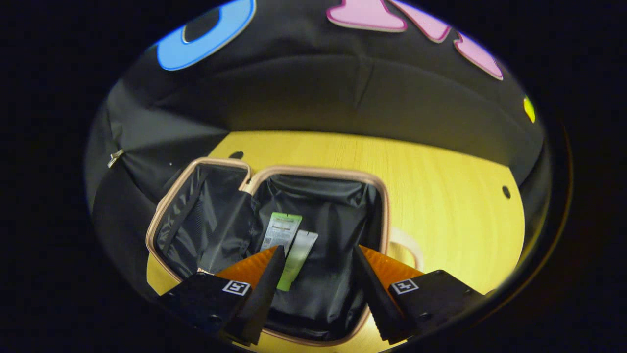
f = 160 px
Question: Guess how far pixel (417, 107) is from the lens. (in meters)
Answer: 0.237 meters

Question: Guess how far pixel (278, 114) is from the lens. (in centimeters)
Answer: 35.8 centimeters

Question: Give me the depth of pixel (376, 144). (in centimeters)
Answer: 39.0 centimeters

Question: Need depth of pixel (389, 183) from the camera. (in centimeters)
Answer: 30.9 centimeters

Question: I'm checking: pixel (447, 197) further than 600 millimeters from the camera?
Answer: no

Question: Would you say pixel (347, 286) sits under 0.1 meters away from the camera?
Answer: no

